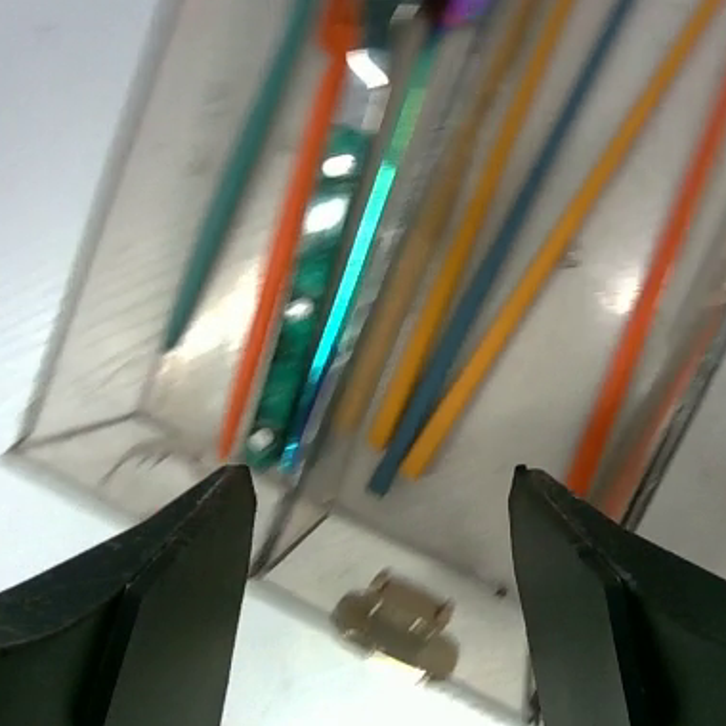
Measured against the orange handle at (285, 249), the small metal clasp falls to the right in the image.
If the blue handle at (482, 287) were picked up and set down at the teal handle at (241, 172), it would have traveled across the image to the left.
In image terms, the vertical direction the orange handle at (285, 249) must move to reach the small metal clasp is down.
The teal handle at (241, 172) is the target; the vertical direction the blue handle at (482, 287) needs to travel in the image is up.
